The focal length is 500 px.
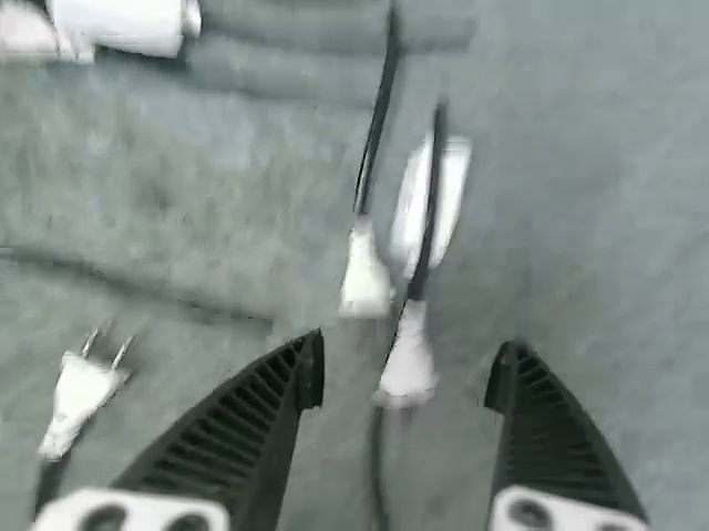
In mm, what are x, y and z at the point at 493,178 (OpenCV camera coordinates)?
(62, -43, 243)

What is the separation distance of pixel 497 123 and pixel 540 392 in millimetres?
175

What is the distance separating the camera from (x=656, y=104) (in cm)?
26.5

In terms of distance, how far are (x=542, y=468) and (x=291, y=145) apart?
181 mm

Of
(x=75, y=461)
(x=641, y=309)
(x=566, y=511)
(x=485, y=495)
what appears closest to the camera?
(x=566, y=511)

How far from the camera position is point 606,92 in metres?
0.261

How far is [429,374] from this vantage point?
0.220 metres

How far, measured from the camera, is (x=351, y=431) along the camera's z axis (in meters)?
0.218

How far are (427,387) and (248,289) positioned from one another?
8.9cm

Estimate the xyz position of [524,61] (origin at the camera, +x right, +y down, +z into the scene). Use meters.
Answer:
(0.081, -0.105, 0.256)

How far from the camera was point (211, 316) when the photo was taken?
213mm

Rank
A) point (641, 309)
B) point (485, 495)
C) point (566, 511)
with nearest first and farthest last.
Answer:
point (566, 511) → point (485, 495) → point (641, 309)

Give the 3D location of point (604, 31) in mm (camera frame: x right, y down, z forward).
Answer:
(127, -125, 267)

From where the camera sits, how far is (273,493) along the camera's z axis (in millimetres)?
92

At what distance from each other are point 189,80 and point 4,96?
0.248ft

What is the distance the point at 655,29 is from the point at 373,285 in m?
0.215

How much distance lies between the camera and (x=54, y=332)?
0.202m

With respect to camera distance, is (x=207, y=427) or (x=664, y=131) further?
(x=664, y=131)

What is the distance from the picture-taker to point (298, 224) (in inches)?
8.80

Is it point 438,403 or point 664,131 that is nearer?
point 438,403

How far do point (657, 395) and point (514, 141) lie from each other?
0.143 meters

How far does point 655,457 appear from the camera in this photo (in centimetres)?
24.2

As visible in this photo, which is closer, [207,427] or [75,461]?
[207,427]
